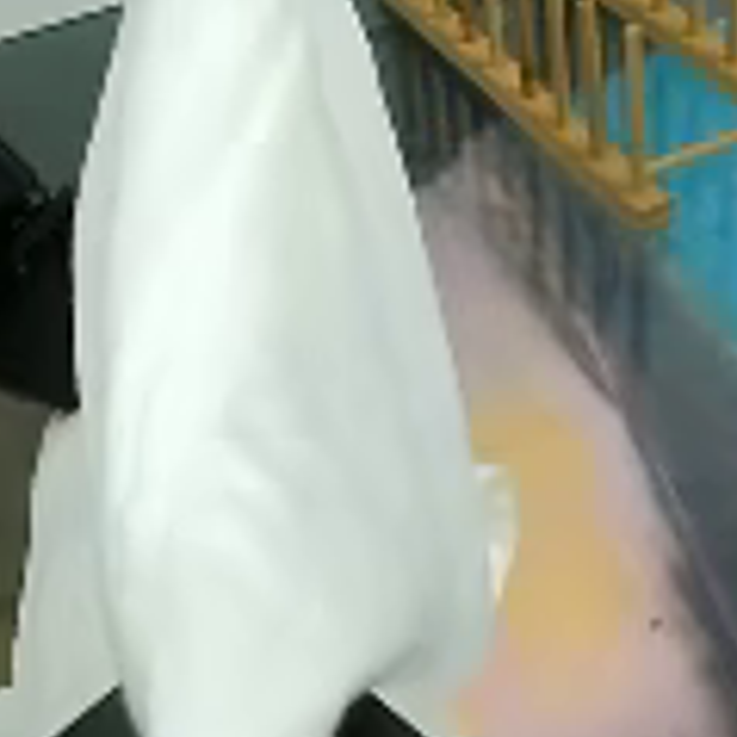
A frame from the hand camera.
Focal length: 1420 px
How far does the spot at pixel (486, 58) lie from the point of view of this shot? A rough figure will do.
85 cm

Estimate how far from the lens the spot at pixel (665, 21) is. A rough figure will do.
86 cm

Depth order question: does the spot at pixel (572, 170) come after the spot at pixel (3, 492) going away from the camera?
yes

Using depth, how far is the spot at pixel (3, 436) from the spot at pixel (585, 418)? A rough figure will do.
27 cm

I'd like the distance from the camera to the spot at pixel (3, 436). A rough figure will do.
67 cm

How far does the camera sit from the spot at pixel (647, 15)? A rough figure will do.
87 cm

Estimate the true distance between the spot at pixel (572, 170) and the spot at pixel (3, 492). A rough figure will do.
34 cm

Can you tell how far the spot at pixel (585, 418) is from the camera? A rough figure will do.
61 cm

